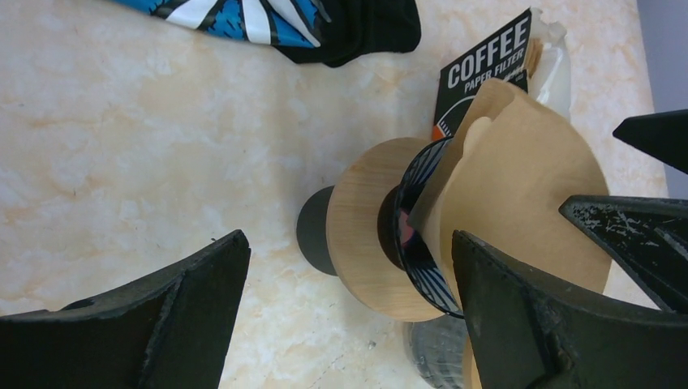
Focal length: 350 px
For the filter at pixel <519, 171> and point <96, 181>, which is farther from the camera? Point <96, 181>.
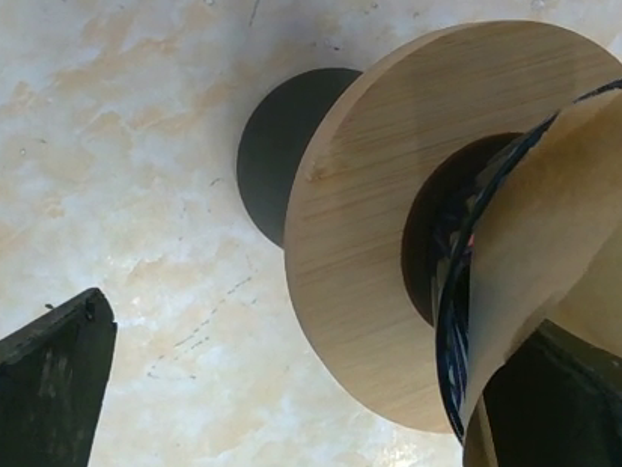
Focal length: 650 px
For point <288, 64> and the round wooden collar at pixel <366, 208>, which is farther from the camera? Point <288, 64>.
